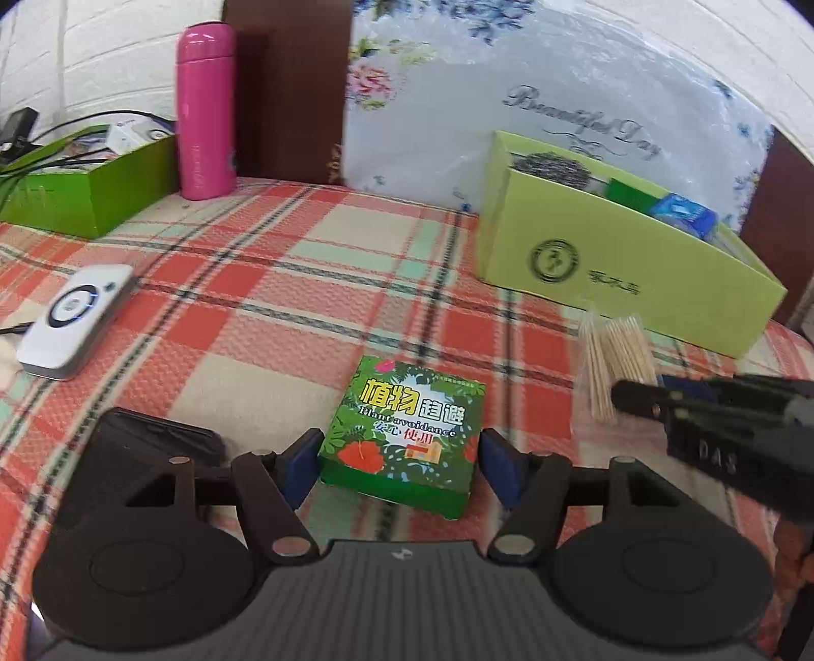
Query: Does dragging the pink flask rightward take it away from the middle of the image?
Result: No.
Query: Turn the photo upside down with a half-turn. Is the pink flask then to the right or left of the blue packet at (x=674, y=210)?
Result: Right.
